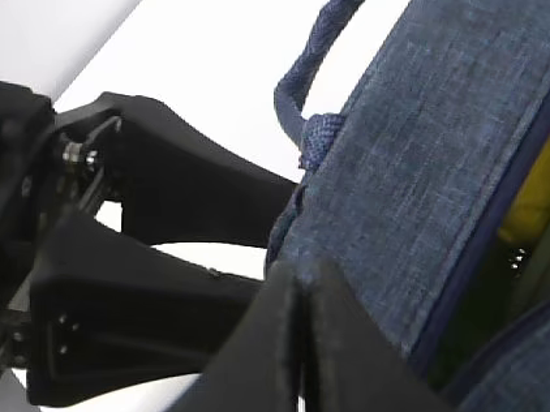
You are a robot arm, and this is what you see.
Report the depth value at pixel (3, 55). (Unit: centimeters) 59.9 cm
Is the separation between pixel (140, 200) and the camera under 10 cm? No
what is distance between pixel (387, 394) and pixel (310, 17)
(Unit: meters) 0.487 m
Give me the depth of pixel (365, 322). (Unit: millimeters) 94 mm
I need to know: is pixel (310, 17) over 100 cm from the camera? No
